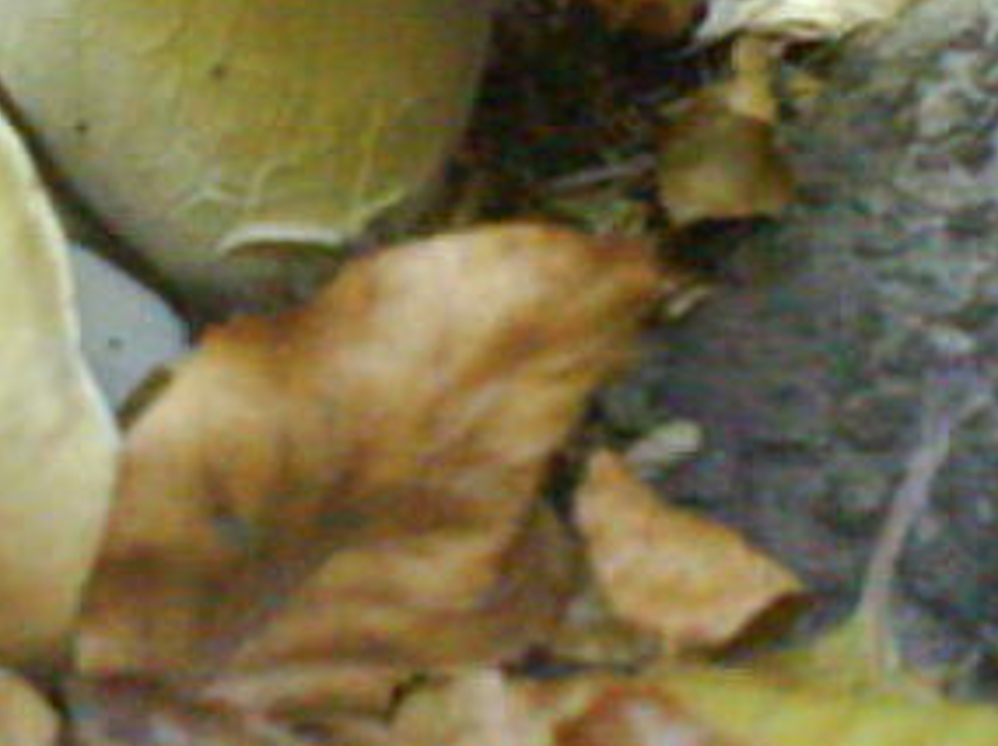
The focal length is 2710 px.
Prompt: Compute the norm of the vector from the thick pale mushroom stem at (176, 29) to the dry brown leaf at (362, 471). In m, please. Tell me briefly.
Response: It comes to 0.058 m.

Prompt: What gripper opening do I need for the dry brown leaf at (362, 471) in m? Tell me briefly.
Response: Looks like 0.046 m.

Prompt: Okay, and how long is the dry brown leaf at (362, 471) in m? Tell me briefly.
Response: I'd put the dry brown leaf at (362, 471) at 0.074 m.

